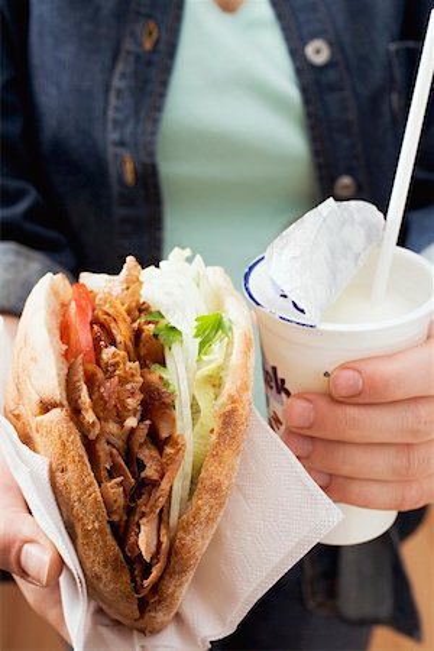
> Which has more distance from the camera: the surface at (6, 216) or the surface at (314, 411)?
The surface at (6, 216), by depth.
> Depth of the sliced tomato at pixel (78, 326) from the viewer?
Roughly 66.4 cm from the viewpoint.
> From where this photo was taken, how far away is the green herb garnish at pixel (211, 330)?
Around 66.1 cm.
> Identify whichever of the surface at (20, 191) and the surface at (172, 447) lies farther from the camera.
The surface at (20, 191) is deeper.
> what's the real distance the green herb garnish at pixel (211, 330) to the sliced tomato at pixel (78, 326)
My estimate is 6.6 cm.
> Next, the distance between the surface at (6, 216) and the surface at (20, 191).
It's about 2.7 cm.
